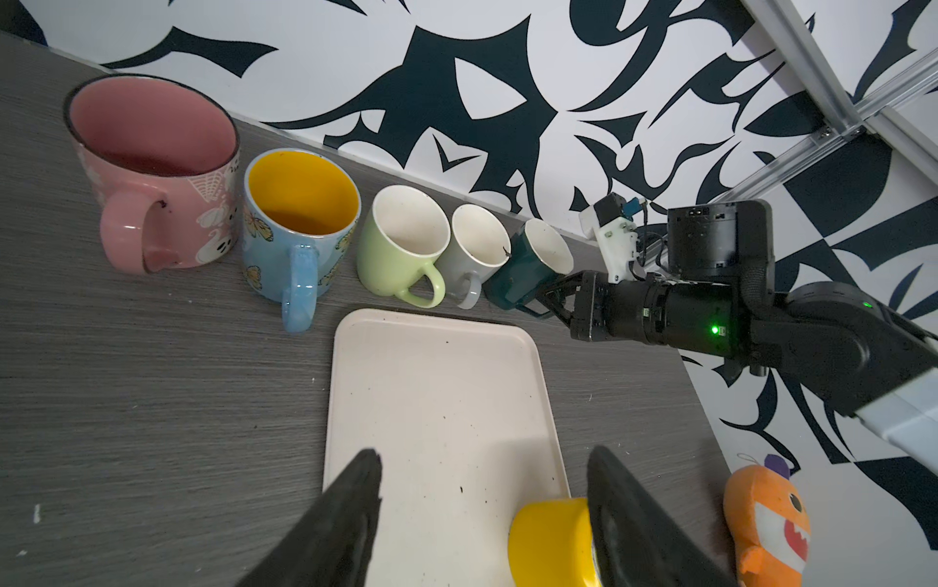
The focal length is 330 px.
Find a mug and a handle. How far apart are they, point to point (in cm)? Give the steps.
Mug: at (154, 137), depth ~ 25.6 cm
Handle: at (298, 306), depth ~ 24.9 cm
Gap across the image ~ 16.9 cm
Depth gap = 25.6 - 24.9 = 0.7 cm
Total distance = sqrt(gap across the image**2 + depth gap**2) = sqrt(16.9**2 + 0.7**2) = 16.9 cm
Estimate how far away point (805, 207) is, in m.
0.628
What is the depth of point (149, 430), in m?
0.237
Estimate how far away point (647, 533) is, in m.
0.062
